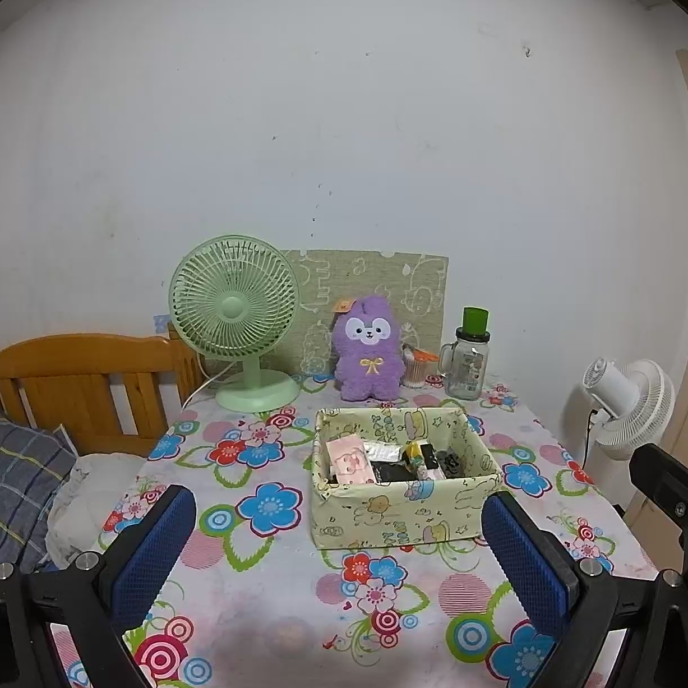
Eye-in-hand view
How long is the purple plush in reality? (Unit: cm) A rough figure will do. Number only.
22

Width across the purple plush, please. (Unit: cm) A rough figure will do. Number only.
14

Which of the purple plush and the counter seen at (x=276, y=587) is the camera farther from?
purple plush

